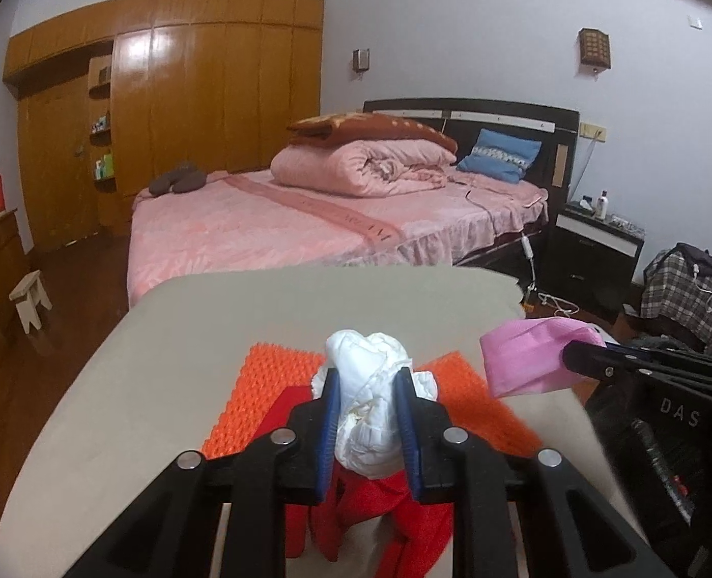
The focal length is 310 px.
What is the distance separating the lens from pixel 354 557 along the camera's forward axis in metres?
0.139

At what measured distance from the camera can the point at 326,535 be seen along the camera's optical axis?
5.63 inches

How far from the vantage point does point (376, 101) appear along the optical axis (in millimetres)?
2468

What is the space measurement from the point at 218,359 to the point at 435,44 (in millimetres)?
2626

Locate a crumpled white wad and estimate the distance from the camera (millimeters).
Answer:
[372,387], 117 millimeters

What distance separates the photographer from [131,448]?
0.191 meters

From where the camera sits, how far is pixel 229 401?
23.6cm

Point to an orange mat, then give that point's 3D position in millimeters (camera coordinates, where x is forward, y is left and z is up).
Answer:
[272,382], at (257, 74, -81)

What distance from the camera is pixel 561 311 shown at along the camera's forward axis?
50.94 inches

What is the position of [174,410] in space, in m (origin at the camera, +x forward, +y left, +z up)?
(0.237, 0.168, -0.110)

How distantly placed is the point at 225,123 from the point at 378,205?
253.5 centimetres

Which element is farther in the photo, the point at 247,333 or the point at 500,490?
the point at 247,333

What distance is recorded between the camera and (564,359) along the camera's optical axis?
0.500 ft

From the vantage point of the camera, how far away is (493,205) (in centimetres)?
124.5

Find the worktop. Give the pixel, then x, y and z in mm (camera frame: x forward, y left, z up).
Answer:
(174, 346), at (314, 211, -66)

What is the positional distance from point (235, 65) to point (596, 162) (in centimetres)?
322.9

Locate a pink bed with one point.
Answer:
(317, 224)

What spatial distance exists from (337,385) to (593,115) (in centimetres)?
202.1

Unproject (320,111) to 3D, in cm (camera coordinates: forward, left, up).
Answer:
(318.7, 42.1, 205.7)

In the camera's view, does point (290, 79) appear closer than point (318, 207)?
No

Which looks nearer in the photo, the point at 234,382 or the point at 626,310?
the point at 234,382
